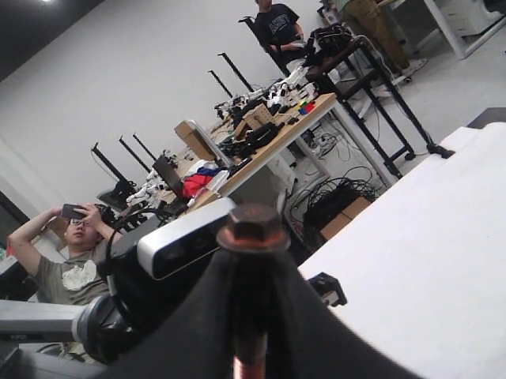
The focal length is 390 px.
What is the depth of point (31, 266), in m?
1.950
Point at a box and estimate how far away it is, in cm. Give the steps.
Location: (190, 136)
Opposite edges: (179, 125), (211, 159)
Size in pixels = sqrt((211 - 179)**2 + (159 - 125)**2) = 47 px
True size ~ 26.7 cm
Depth = focal length * true size / size in pixels = 390 * 26.7 / 47 = 221.6 cm
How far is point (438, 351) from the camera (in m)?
0.436
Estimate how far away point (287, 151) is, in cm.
362.9
